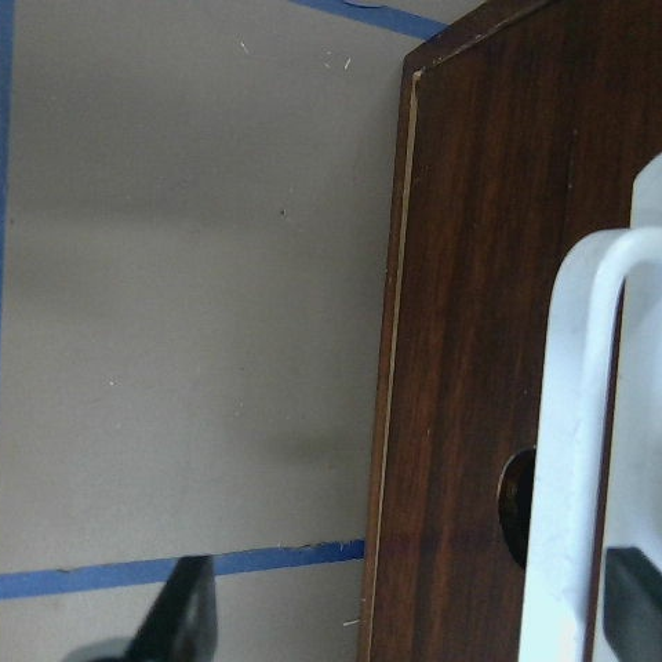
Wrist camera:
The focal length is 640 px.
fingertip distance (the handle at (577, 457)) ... 2.0 inches
